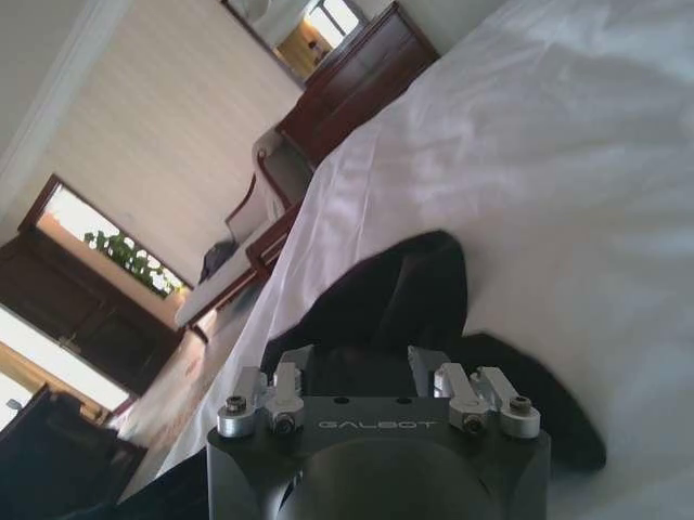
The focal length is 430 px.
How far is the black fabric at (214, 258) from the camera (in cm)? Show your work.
Real size ≈ 43.5 cm
Endpoints: (201, 272), (233, 240)
Size in the image = sqrt((233 - 201)^2 + (272 - 240)^2) = 45 px
Distance = focal length * real size / size in the image = 430 * 43.5 / 45 = 415.7 cm
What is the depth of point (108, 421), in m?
4.50
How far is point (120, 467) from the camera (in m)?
2.87
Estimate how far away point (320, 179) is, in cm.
141.0
